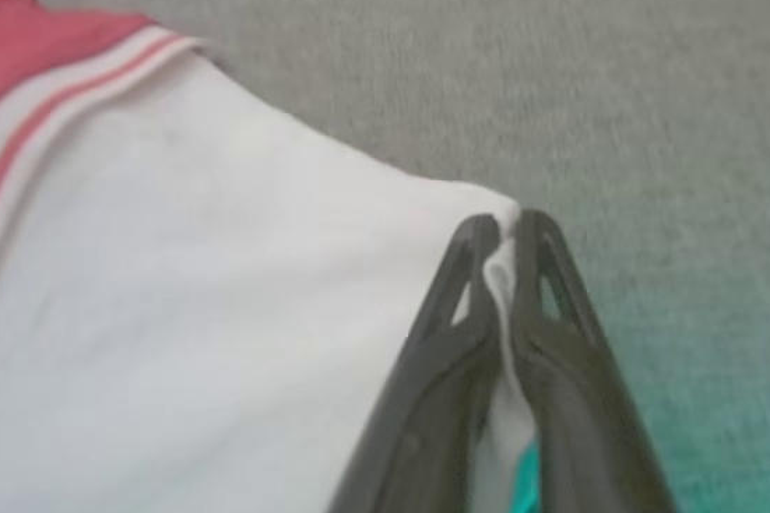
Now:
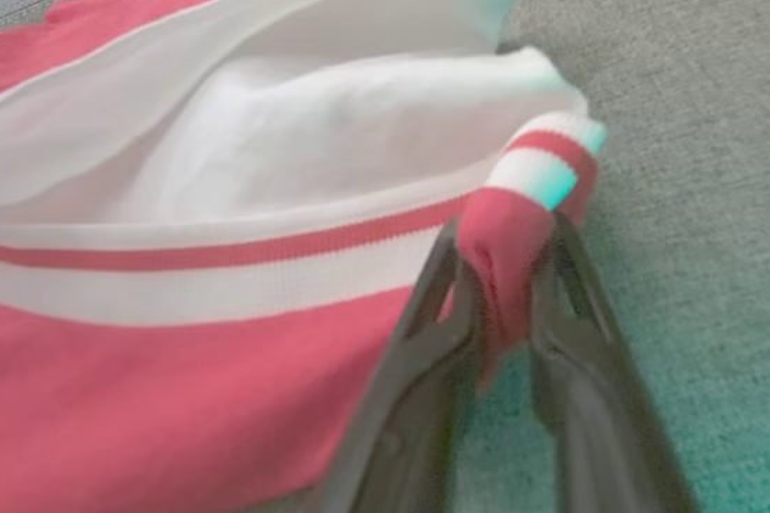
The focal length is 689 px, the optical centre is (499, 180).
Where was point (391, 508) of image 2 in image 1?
on the gripper
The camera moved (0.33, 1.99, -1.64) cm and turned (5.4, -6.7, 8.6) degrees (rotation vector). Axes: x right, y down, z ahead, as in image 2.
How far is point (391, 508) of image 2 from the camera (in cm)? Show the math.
Match in image 1: it moves with the camera, so can't triangulate
Estimated depth ≈ 6.3 cm
